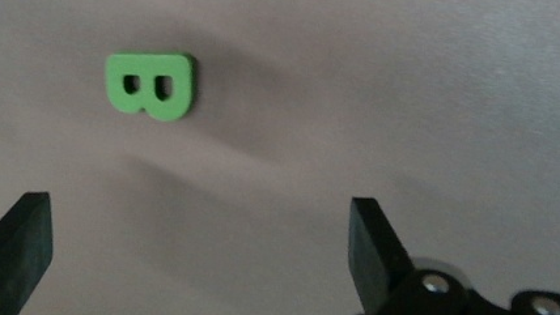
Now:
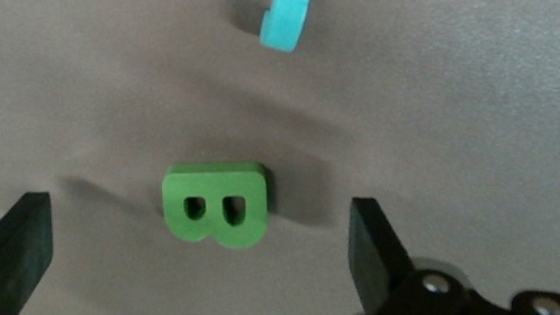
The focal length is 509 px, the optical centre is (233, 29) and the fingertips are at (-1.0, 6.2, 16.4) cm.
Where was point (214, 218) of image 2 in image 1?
[147, 94]
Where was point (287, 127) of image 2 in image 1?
[212, 24]
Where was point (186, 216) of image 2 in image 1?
[124, 91]
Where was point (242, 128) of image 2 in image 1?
[173, 21]
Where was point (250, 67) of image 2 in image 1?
out of view
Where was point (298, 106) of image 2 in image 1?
[220, 4]
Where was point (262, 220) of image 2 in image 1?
[186, 97]
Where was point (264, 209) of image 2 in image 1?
[189, 88]
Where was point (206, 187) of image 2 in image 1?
[141, 67]
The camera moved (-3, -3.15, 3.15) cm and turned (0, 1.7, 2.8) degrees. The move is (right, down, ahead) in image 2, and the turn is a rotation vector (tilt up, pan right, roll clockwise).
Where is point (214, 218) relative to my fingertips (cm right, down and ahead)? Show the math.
In image 1: (147, 94)
Lens distortion: small
Without the rotation = (147, 94) rotated by (0, -1.7, -2.8) degrees = (135, 99)
Shift in y = 99 - 218 = -119 px
Pixels from centre = 99 - 29 = 70 px
Depth = (focal length * move down - pixels from centre * move ahead) / shift = (509 * (-3.15) - 70 * 3.15) / (-119) = (-1603.35 - 220.5) / (-119) = -1823.85 / (-119) = 15.3 cm
Right of the camera = (x - centre x) * depth / focal length = (214 - 233) * 15.3 / 509 = -0.6 cm
Down from the camera = (y - centre y) * depth / focal length = (218 - 29) * 15.3 / 509 = 5.7 cm
Offset = (right, down, depth) - fingertips = (-0.6, 5.7, 15.3) - (-1.0, 6.2, 16.4) = (0.4, -0.5, -1.1) cm
If I closed now, would that point be between the fingertips? yes
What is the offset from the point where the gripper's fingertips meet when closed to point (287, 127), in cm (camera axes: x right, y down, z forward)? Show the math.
In image 1: (212, 24)
Lens distortion: small
Without the rotation = (212, 24) rotated by (0, -1.7, -2.8) degrees = (197, 25)
Shift in y = 25 - 127 = -102 px
Pixels from centre = 25 - 29 = -4 px
Depth = (focal length * move down - pixels from centre * move ahead) / shift = (509 * (-3.15) - (-4) * 3.15) / (-102) = (-1603.35 - (-12.6)) / (-102) = -1590.75 / (-102) = 15.6 cm
Right of the camera = (x - centre x) * depth / focal length = (287 - 233) * 15.6 / 509 = 1.7 cm
Down from the camera = (y - centre y) * depth / focal length = (127 - 29) * 15.6 / 509 = 3.0 cm
Offset = (right, down, depth) - fingertips = (1.7, 3.0, 15.6) - (-1.0, 6.2, 16.4) = (2.7, -3.2, -0.8) cm
If I closed now, would that point be between the fingertips? no
